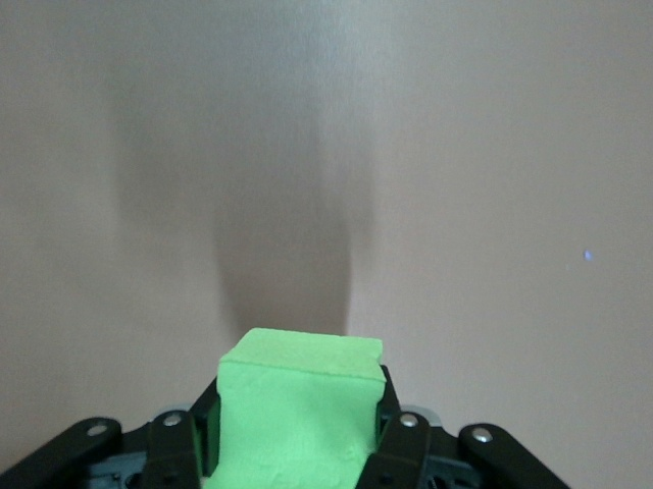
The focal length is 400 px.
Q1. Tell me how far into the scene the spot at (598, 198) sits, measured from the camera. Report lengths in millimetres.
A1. 243 mm.

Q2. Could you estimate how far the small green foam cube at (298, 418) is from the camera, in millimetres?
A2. 128 mm.

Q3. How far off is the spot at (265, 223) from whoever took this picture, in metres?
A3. 0.230 m.

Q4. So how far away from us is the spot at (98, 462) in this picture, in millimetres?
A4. 100 mm.

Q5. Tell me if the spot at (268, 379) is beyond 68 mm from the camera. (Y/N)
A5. Y.

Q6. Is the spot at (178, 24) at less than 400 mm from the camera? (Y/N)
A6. Y.

